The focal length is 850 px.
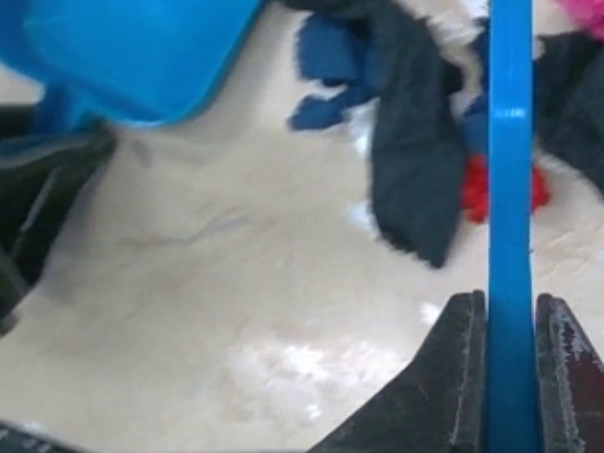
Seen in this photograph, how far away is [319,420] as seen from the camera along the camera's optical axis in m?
0.376

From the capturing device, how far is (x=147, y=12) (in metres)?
0.401

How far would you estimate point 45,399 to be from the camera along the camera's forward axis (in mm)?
435

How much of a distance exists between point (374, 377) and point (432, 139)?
108mm

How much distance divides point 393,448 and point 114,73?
349 mm

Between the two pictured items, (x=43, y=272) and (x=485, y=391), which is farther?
(x=43, y=272)

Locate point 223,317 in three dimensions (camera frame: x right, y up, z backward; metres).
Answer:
(-0.032, -0.040, -0.394)

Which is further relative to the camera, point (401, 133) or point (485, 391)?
point (401, 133)

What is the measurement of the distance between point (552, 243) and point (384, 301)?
0.076 m

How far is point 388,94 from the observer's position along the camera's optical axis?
31.6 cm

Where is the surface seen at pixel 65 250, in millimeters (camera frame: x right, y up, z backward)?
(-104, -11, -427)

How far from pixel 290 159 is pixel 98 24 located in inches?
4.30

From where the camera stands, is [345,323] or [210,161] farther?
[210,161]

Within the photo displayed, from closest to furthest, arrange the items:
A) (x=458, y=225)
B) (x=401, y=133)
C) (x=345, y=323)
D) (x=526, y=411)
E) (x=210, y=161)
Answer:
(x=526, y=411) → (x=401, y=133) → (x=458, y=225) → (x=345, y=323) → (x=210, y=161)

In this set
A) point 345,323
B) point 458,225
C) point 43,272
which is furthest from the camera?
point 43,272

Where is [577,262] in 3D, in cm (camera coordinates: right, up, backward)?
(10.9, -1.5, -32.5)

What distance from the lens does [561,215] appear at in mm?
327

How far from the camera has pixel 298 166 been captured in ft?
1.232

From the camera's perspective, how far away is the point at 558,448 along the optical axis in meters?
0.081

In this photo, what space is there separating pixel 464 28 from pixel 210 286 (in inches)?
6.24

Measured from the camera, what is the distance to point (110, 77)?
41.0 cm

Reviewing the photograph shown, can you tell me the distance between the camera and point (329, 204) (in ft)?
1.214

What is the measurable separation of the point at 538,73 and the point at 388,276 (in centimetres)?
10.6
